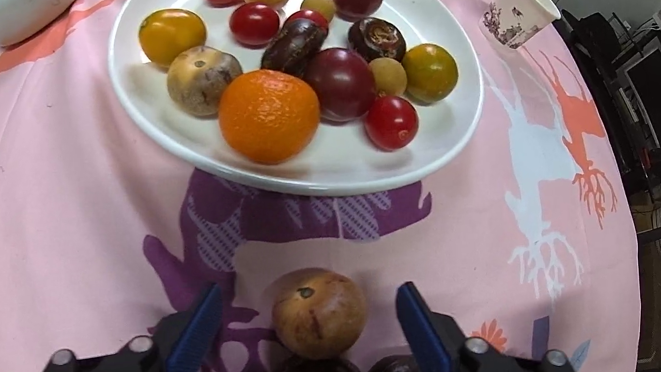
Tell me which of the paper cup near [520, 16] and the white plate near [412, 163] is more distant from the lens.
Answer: The paper cup
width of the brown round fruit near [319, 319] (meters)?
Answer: Approximately 0.040 m
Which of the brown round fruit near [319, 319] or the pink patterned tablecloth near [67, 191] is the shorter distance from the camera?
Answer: The brown round fruit
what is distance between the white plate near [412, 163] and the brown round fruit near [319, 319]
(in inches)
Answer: Approximately 3.6 in
